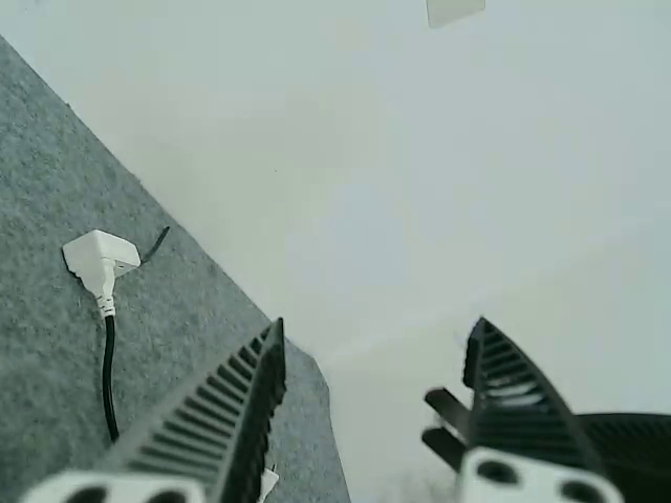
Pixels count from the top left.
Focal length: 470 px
Estimate how far from the lens the pale wall located at (472,188) is.
(1) 596 millimeters
(2) 1250 millimeters
1
How long would a straight line from the surface at (31,103) to the pale wall located at (472,188) be?
(1) 470 millimeters
(2) 694 millimeters
1
How much distance separates the camera from the surface at (47,169)?
(1) 166 millimeters
(2) 1491 millimeters
(3) 718 millimeters
(4) 345 millimeters
4
